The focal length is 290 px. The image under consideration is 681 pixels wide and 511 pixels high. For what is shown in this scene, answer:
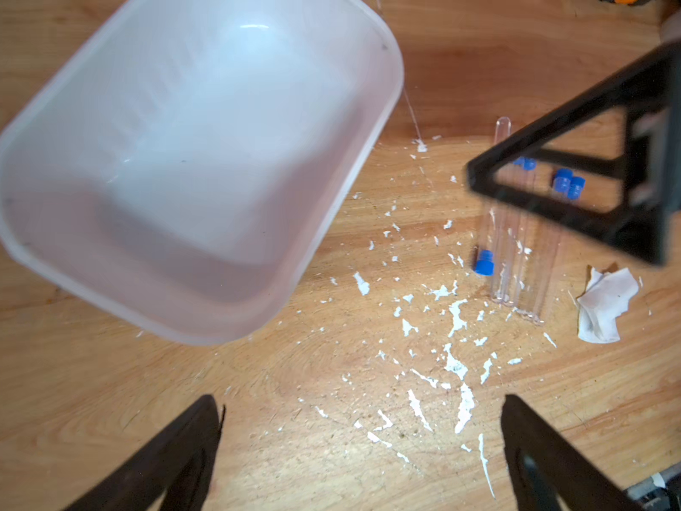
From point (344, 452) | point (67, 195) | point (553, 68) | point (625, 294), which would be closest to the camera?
point (67, 195)

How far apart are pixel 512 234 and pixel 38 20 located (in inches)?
16.97

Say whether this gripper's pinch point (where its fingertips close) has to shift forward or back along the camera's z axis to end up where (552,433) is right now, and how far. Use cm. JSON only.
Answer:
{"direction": "back", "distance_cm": 2.4}

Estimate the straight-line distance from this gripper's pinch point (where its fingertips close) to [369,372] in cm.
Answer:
15.0

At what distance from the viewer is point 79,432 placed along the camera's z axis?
0.670 ft

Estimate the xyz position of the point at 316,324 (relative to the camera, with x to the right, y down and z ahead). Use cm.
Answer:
(-1.9, 5.2, 23.7)

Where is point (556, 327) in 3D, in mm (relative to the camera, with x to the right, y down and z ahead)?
(219, 68, 276)

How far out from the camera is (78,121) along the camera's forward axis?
0.182m

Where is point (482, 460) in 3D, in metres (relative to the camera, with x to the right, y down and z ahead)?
(0.125, 0.168, 0.247)

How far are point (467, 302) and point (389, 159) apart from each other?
147 millimetres

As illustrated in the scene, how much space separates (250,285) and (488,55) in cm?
33.7

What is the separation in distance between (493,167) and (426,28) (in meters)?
0.239

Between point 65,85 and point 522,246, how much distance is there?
0.363 metres

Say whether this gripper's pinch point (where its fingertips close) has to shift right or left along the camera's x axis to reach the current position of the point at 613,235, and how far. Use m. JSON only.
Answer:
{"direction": "right", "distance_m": 0.096}

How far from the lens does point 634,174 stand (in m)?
0.098

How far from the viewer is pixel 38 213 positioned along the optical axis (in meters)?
0.174

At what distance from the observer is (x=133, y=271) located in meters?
0.209

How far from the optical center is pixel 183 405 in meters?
0.215

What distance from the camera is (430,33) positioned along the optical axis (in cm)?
29.2

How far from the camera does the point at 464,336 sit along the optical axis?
0.258 m

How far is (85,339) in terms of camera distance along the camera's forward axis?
0.690ft

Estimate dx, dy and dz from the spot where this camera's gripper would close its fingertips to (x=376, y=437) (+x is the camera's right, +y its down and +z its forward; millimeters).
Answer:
(23, 90, 138)

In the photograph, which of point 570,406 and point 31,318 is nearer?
point 31,318

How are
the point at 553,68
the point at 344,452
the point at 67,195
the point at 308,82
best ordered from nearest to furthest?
the point at 67,195, the point at 344,452, the point at 308,82, the point at 553,68

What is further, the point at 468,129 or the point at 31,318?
the point at 468,129

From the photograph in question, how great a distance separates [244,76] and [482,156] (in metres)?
0.204
